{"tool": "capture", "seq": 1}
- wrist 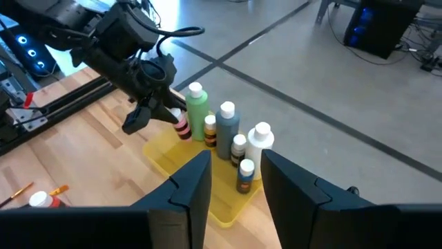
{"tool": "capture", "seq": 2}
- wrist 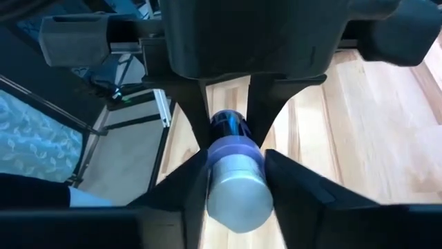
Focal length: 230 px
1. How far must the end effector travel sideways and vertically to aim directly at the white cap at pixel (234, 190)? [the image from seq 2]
4 mm to the left / 1 mm down
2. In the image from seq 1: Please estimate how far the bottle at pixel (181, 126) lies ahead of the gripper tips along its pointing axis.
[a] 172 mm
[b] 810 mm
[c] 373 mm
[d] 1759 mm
[c]
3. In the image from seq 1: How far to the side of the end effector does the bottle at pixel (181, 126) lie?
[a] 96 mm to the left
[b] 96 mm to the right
[a]
